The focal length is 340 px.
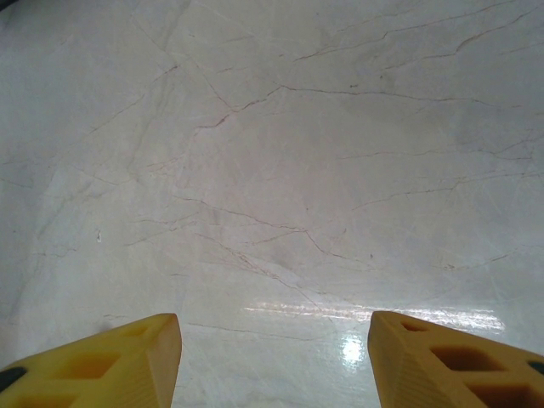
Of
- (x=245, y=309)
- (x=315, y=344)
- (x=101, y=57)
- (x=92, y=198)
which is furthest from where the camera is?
(x=92, y=198)

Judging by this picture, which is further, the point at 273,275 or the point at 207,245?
the point at 207,245

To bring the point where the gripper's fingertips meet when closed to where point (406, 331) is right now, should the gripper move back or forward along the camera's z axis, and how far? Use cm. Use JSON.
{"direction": "back", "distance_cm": 1.7}

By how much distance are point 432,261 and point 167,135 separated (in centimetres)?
18.9

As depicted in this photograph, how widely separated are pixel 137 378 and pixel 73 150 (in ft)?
0.919

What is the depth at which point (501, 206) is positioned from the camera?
0.154m

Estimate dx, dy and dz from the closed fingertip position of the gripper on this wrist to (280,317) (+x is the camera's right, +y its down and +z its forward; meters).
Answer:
(0.006, 0.037, 0.122)

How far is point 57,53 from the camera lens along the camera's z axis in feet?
0.936

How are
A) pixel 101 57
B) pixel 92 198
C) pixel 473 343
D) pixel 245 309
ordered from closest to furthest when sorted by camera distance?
pixel 473 343 → pixel 245 309 → pixel 101 57 → pixel 92 198

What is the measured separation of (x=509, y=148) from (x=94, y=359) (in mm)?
177

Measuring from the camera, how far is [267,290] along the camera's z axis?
8.55 inches

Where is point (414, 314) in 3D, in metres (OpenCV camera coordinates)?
(0.078, 0.058, 0.177)

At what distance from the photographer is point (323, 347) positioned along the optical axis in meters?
0.204

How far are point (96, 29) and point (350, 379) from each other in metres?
0.311

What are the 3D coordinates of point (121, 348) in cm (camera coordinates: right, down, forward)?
(-3.1, 3.1, 7.0)

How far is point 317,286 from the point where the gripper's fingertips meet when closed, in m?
0.113

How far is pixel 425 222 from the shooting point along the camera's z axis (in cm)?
16.9

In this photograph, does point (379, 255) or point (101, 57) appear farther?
point (101, 57)

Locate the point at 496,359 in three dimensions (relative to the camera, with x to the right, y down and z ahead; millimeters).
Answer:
(44, 30, 64)

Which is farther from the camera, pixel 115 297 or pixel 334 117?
pixel 115 297

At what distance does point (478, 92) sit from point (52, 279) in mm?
381

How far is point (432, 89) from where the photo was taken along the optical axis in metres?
0.161

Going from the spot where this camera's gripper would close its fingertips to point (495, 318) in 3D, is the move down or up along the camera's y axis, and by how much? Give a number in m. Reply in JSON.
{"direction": "down", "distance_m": 0.020}

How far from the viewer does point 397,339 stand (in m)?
0.074

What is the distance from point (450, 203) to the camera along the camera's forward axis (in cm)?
16.3

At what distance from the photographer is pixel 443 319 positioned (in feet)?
0.561

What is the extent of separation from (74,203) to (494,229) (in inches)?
12.43
